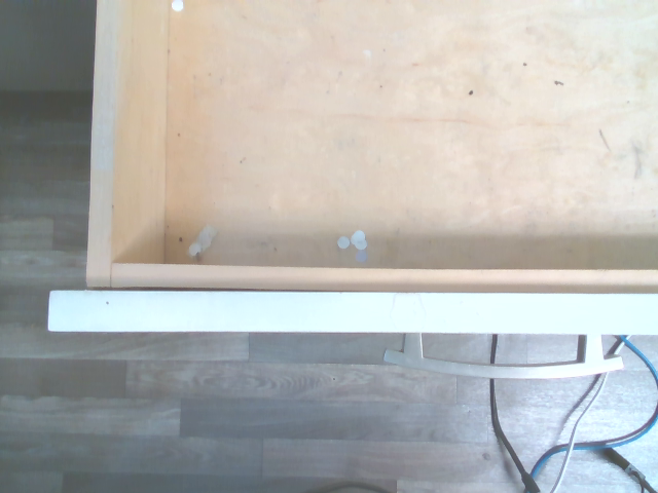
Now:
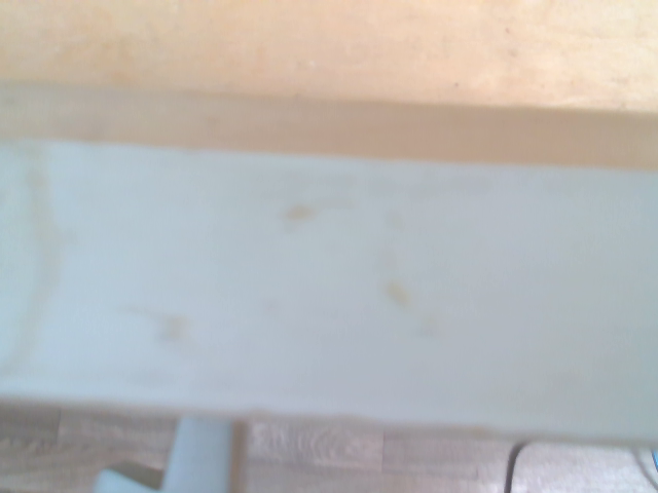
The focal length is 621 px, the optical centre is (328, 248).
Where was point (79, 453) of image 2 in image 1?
[180, 339]
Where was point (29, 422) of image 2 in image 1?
hidden
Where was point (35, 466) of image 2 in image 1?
[147, 352]
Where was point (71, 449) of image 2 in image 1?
[173, 337]
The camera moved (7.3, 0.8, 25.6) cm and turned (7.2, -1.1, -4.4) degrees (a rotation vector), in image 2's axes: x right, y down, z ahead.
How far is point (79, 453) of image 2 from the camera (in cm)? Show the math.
Match in image 1: (180, 339)
Lens distortion: small
Without the rotation = (180, 339) rotated by (-7.2, 1.1, 4.4) degrees = (179, 408)
Shift in x = 179 − 79 = 100 px
Pixels from centre = 179 − 328 = -149 px
Depth = (focal length × move right − pixels from centre × move ahead) ÷ shift = (621 × 7.3 − (-149) × 25.6) ÷ 100 = (4533.3 − (-3814.4)) ÷ 100 = 8347.7 ÷ 100 = 83.5 cm
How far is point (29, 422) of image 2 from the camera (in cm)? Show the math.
Match in image 1: hidden, so can't triangulate
Estimated depth ≈ 86.4 cm
